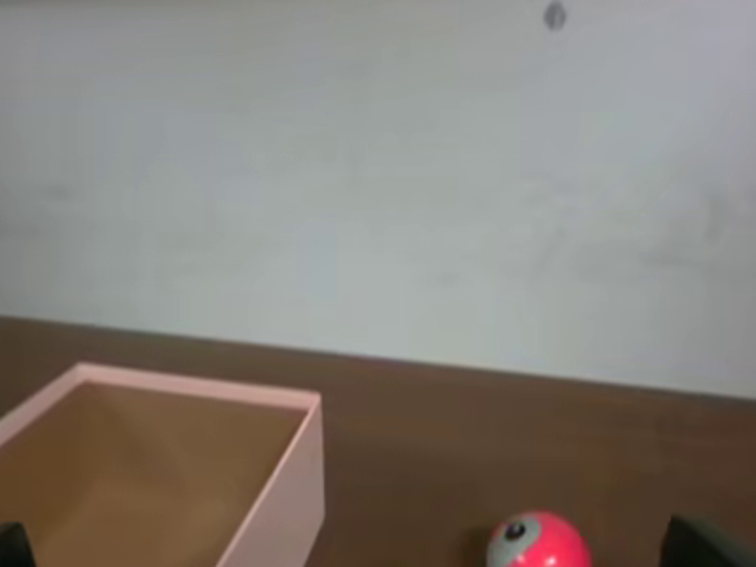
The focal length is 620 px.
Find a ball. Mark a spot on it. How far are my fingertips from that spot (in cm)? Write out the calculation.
Where the fingertips would meet: at (330, 555), depth ~ 9.5 cm
Ball: at (537, 562), depth ~ 34.2 cm
Forward = object depth - fingertip depth = 34.2 - 9.5 = 24.7 cm
Right of the fingertips ~ 11.5 cm
Down from the fingertips ~ 9.5 cm
Total distance = sqrt(forward**2 + right**2 + down**2) = sqrt(24.7**2 + 11.5**2 + 9.5**2) = 28.9 cm
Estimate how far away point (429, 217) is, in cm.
61.4
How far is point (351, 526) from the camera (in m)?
0.440
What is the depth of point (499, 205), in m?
0.591
